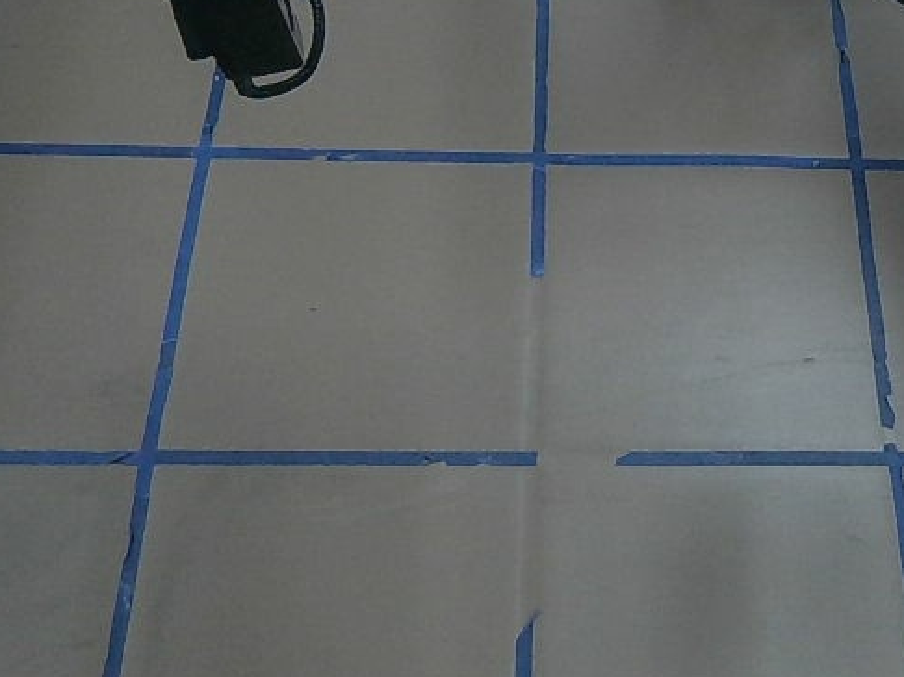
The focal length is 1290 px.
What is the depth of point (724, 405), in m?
0.874
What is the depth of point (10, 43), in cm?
99.7
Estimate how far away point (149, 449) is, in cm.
84.1
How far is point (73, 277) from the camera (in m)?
0.904
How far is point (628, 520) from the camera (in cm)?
83.2
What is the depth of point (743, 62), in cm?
102.7
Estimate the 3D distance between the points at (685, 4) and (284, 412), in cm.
45.3
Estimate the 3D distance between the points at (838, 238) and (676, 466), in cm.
21.5
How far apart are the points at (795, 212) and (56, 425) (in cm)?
52.9
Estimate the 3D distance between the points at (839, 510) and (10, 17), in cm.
73.9
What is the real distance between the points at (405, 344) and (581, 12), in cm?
31.7
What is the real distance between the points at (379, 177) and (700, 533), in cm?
35.3
